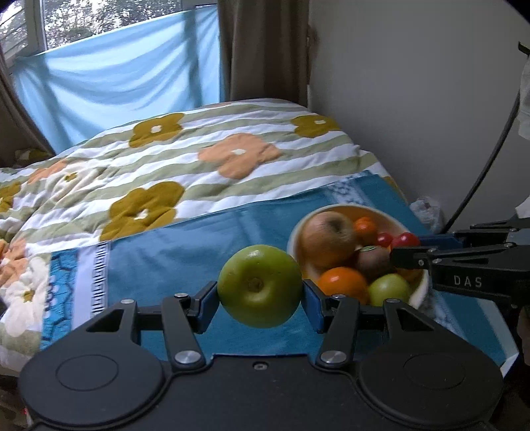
Measured from the blue cloth located at (157, 66), is the green apple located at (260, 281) up or down in the camera frame? down
Which way must the small red tomato located at (385, 238) move to reach the blue cloth located at (157, 66), left or right? left
The green apple is where the blue cloth located at (157, 66) has to end up. Which way does it move, left or right? right
